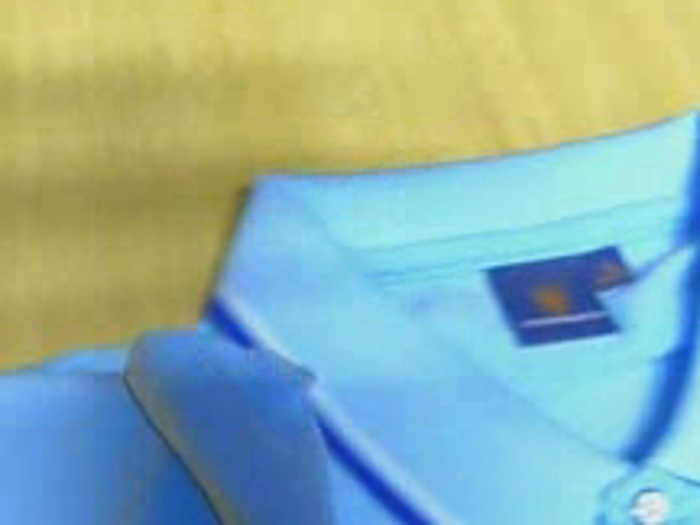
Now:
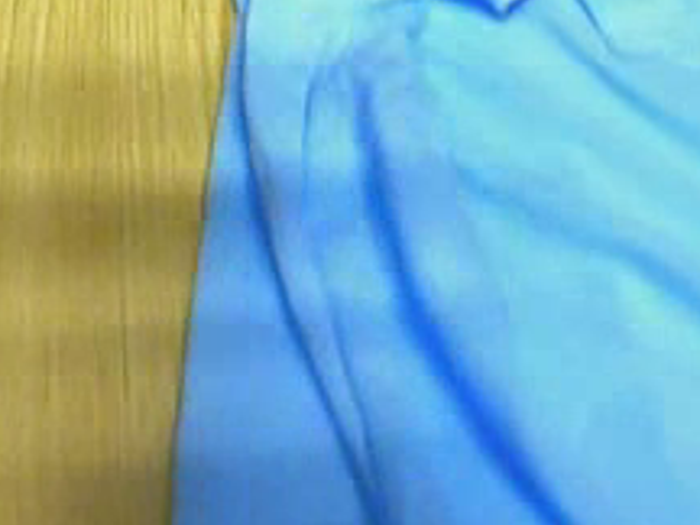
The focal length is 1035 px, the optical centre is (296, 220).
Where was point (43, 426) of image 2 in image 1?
out of view
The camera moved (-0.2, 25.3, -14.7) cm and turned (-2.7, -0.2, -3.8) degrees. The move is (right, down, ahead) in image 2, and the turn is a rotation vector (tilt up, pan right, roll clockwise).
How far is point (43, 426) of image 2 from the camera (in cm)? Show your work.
Match in image 1: out of view, so can't triangulate
Estimated depth ≈ 21.7 cm
